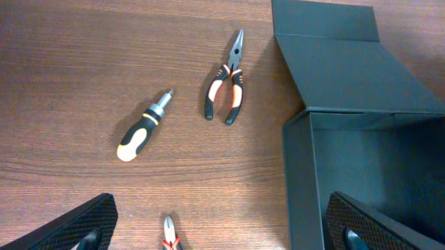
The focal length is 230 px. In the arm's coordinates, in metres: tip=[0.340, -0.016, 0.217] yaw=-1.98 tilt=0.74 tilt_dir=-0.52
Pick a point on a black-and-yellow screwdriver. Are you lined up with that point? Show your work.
Black-and-yellow screwdriver: pixel (142, 128)
Going straight down, the gripper lands at: (204, 194)
Gap right in the image ≈ -0.085 m
Gap up in the image ≈ 0.082 m
Image right, in the arm's axes = (cos(yaw), sin(yaw)) = (cos(-1.98), sin(-1.98)) = (-0.398, -0.917)
Image up, in the arm's axes = (-sin(yaw), cos(yaw)) = (0.917, -0.398)
Move = gap right × image right + gap up × image up = -0.085 × (-0.398, -0.917) + 0.082 × (0.917, -0.398) = (0.109, 0.045) m
Goal = tip + move = (0.340, -0.016) + (0.109, 0.045) = (0.449, 0.029) m
Distance to move = √(0.109² + 0.045²) = 0.118 m
Lined up (within 0.02 m)? 0.118 ≥ 0.02, so no
